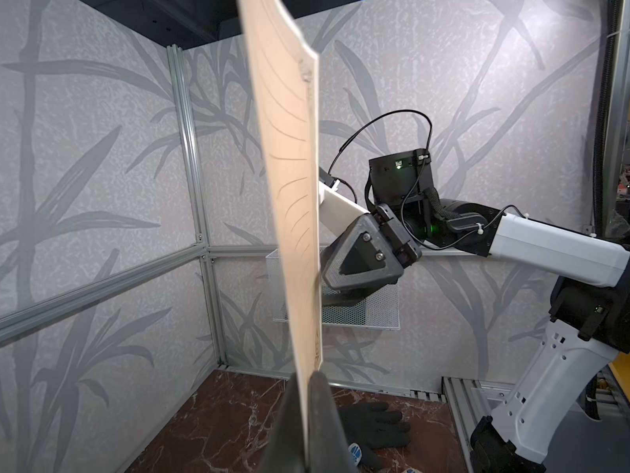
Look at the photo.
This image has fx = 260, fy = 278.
Operator: Give the depth of point (x=617, y=200) relative to the camera.
A: 22 inches
B: 45 inches
Robot: A
Operator: What's the camera's distance to point (x=110, y=358)?
A: 5 inches
B: 23 inches
C: 11 inches
Robot: B
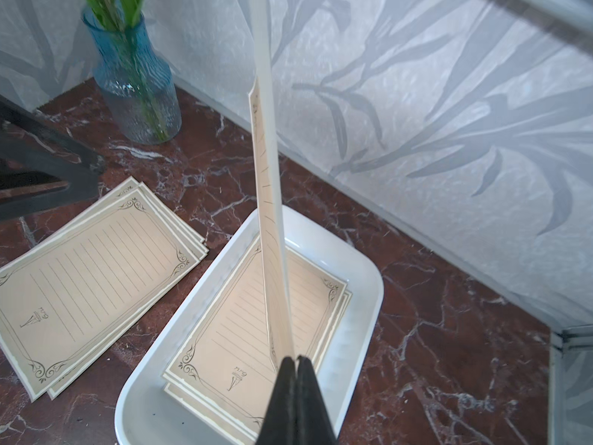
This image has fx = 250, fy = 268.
Operator: Give the depth of point (x=449, y=408) relative to the camera.
A: 7 inches
B: 11 inches
C: 5 inches
D: 17 inches
Robot: D
Operator: What's the camera's distance to point (x=383, y=111)?
A: 66 inches
B: 34 inches
C: 18 inches
Robot: C
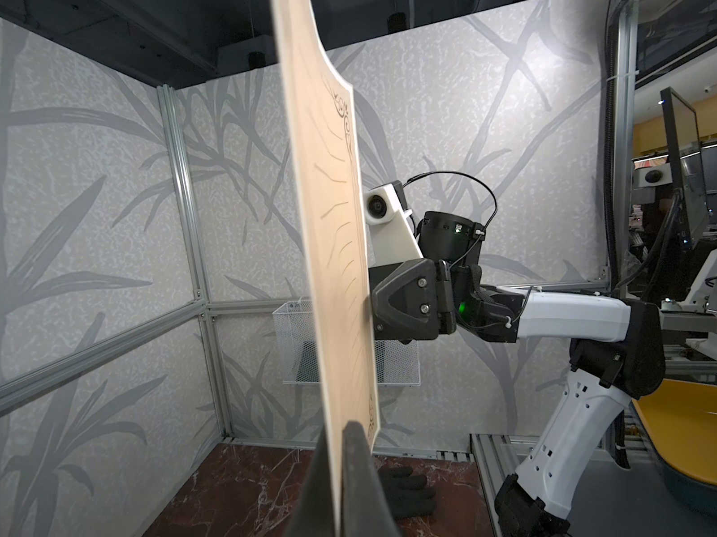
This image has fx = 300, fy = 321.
Operator: Give the depth of point (x=430, y=236) relative to the camera.
A: 14 inches
B: 9 inches
Robot: A
Operator: What's the camera's distance to point (x=460, y=196)?
A: 29 inches
B: 17 inches
Robot: A
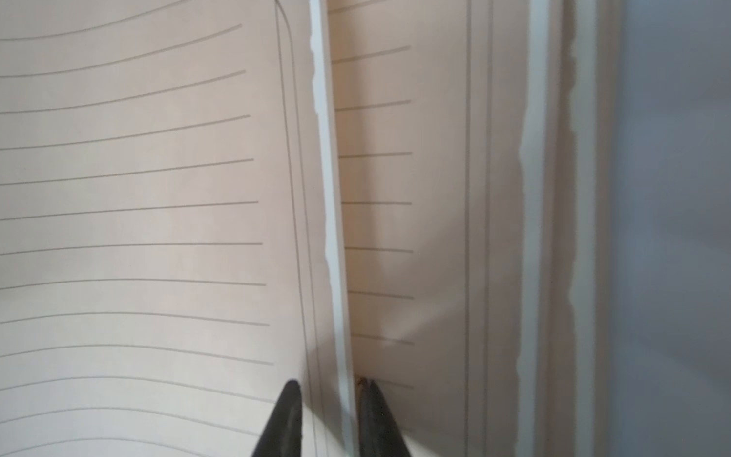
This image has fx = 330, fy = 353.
Operator: Give the depth of point (x=372, y=337) relative to the camera.
A: 4 inches
B: 7 inches
Robot: A
Operator: What's the camera's distance to point (x=141, y=37)?
A: 4 inches
B: 8 inches
Robot: A
